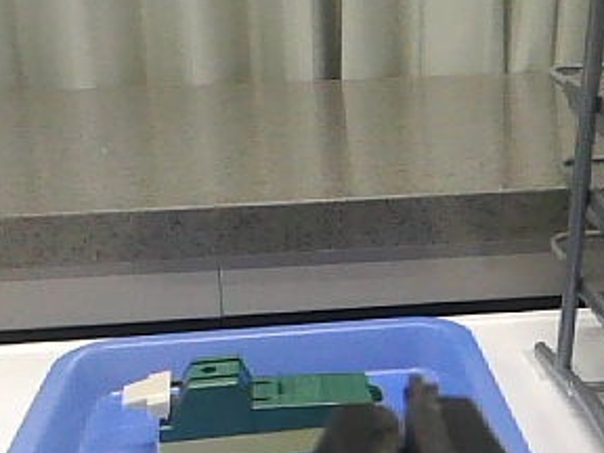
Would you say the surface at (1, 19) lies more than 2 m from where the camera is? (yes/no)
No
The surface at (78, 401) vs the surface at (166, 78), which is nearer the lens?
The surface at (78, 401)
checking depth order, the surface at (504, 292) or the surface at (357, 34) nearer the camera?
The surface at (504, 292)
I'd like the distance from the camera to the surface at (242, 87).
1.23 m
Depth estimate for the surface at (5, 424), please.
0.64 m
